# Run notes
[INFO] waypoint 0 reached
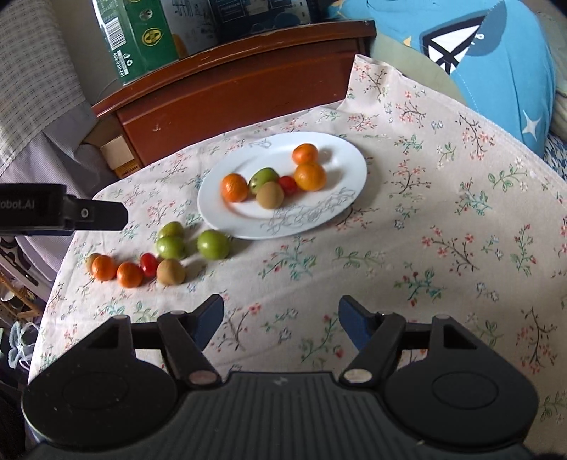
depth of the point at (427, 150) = 0.29 meters
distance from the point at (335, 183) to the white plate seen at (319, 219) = 0.06 meters
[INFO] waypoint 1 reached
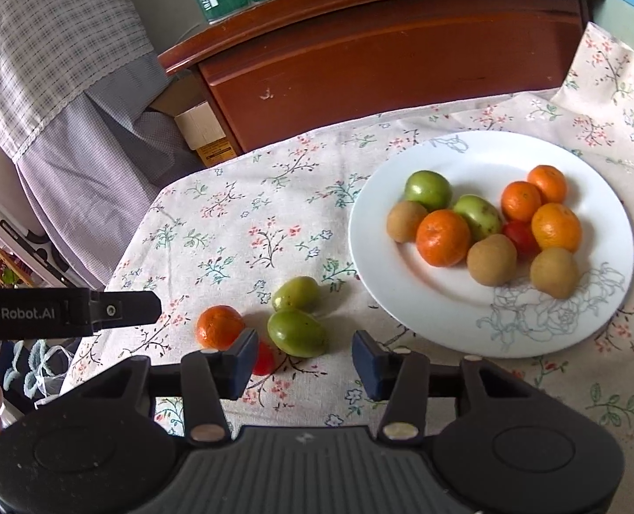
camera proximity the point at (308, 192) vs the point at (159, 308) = The point at (159, 308)
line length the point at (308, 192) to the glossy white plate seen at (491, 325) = 0.19 meters
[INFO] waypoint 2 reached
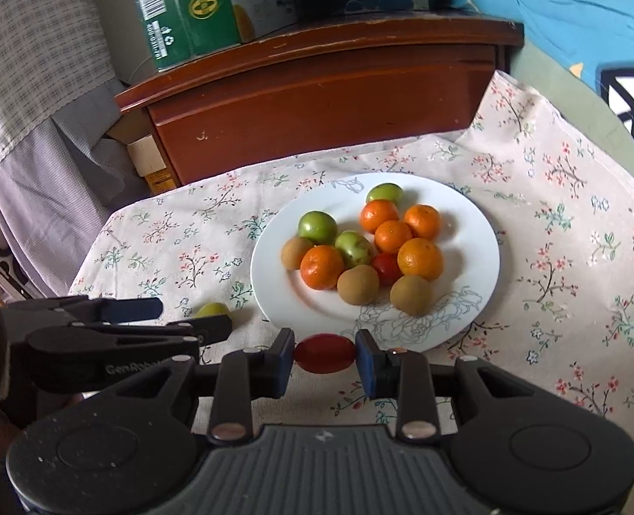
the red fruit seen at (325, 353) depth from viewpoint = 0.13 meters
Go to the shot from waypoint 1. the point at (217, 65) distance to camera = 0.30 meters
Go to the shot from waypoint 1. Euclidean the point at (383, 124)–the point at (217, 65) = 0.19 meters
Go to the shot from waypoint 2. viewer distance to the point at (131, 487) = 0.04 meters
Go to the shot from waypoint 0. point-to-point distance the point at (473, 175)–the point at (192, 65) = 0.40 meters
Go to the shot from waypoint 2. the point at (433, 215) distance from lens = 0.25 meters
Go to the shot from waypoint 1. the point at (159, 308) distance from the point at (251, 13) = 0.27 meters
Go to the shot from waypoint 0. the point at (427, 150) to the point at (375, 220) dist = 0.15 meters
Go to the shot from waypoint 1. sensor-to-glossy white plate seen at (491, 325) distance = 0.15 meters
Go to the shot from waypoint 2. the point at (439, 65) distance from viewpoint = 0.30 meters
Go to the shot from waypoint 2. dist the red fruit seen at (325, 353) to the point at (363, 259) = 0.12 meters
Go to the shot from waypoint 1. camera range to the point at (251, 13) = 0.24 meters
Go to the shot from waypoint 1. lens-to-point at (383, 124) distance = 0.31 meters
